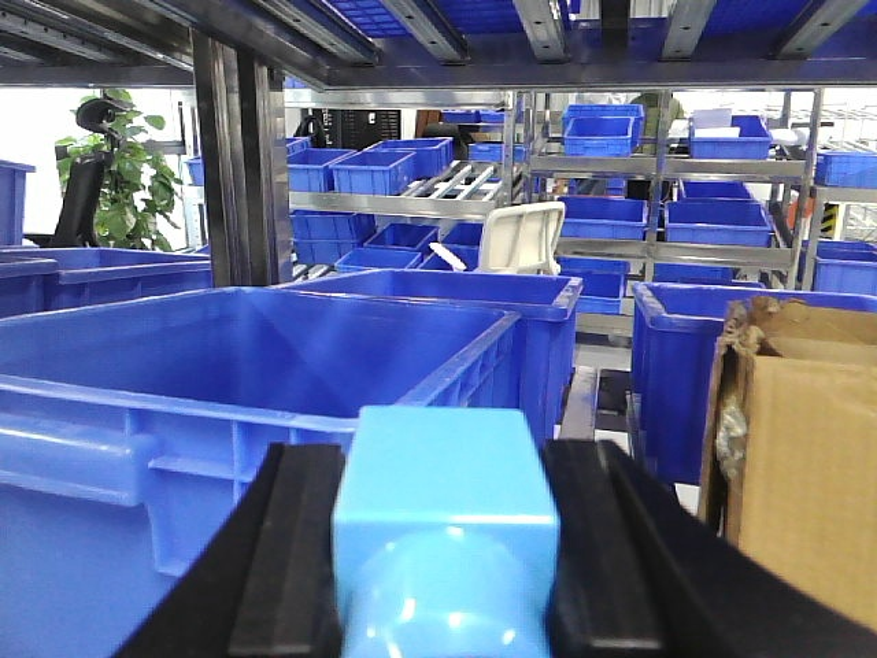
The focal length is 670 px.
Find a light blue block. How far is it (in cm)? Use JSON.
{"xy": [446, 524], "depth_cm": 8.7}
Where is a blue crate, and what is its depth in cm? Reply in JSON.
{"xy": [144, 407], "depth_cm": 28.0}
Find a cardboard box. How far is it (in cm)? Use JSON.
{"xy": [789, 446], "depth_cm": 33.2}
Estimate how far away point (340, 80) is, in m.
1.038
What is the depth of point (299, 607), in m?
0.075
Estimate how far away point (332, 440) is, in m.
0.279
